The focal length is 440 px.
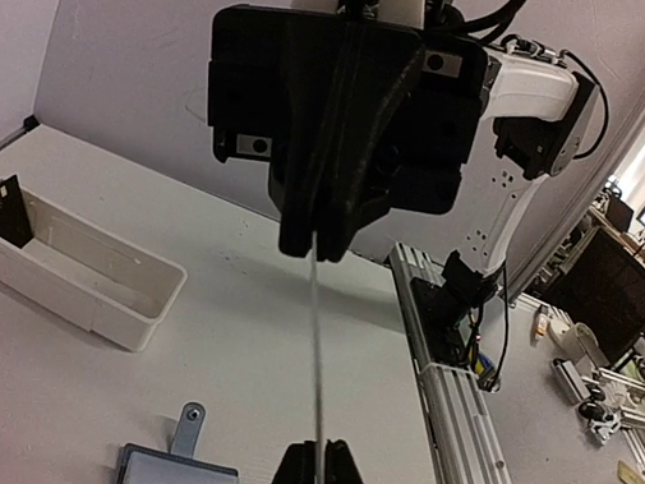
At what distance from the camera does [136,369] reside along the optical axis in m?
0.40

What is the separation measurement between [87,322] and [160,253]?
0.18 meters

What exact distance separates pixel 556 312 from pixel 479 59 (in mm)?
1085

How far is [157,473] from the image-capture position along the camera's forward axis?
0.31 meters

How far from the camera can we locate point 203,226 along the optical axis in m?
0.65

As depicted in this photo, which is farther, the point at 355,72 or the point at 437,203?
the point at 437,203

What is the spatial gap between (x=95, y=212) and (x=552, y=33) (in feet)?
2.56

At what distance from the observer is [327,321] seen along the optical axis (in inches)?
24.08

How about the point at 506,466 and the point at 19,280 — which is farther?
the point at 506,466

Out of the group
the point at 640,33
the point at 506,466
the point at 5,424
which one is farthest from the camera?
the point at 640,33

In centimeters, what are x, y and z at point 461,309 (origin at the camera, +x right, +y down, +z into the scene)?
(22.5, 11.0, 67.7)

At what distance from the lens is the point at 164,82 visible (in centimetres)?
66.2

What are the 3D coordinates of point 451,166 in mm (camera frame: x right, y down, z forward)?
(50, -29, 164)

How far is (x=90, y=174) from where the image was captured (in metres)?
0.61

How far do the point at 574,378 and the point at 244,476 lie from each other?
676 millimetres

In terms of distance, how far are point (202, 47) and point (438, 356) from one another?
0.61 metres

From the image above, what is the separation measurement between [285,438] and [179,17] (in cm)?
62.2

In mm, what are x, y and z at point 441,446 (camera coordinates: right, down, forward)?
(152, 261, 502)

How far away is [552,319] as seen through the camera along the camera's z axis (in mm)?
952

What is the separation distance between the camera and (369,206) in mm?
140

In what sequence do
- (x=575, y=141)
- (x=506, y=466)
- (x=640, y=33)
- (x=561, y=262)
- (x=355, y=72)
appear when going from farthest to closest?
1. (x=561, y=262)
2. (x=640, y=33)
3. (x=506, y=466)
4. (x=575, y=141)
5. (x=355, y=72)

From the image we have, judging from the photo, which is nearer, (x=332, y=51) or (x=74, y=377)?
(x=332, y=51)

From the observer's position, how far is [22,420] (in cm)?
29.3
